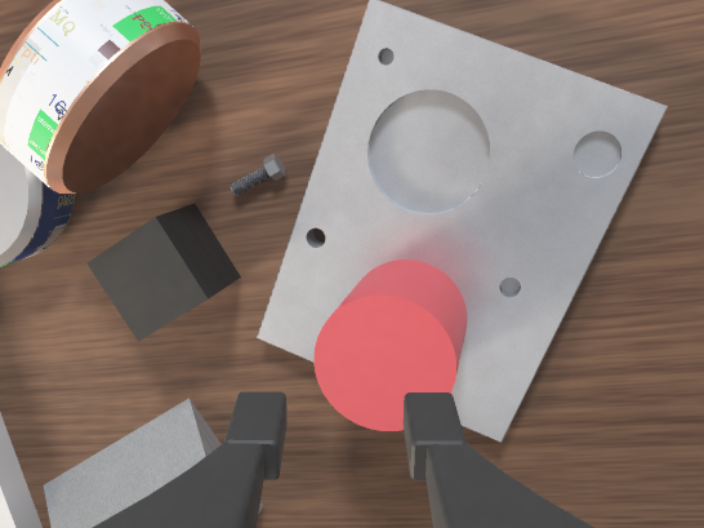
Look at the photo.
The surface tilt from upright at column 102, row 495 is 57°.
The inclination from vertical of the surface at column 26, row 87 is 87°.
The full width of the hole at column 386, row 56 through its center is 0.6 cm.
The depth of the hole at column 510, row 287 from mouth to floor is 0.8 cm.
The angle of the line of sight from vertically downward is 17°.
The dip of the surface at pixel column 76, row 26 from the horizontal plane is 33°.
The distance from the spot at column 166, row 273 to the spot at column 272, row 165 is 6.5 cm.
